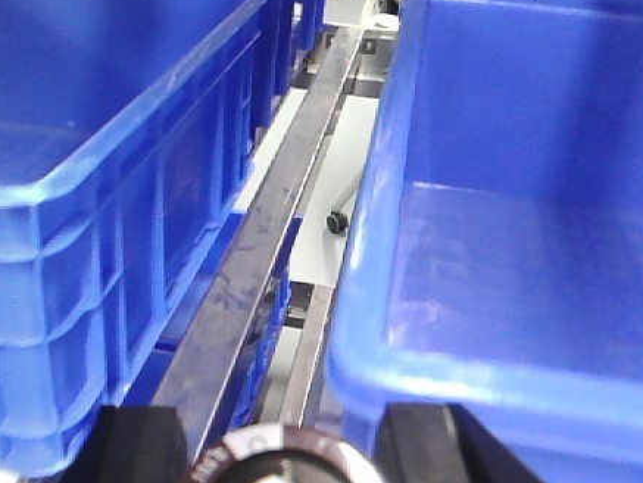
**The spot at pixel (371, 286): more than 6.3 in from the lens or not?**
yes

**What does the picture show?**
Blue plastic bins stand on either side of a metal rail, with the dark gripper at the bottom edge and a pale floor visible through the gap.

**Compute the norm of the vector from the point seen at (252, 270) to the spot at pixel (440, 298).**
5.4 in

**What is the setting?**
A metal frame holding plastic bins

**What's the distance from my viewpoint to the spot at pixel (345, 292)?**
9.8 in

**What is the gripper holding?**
Nothing that can be seen

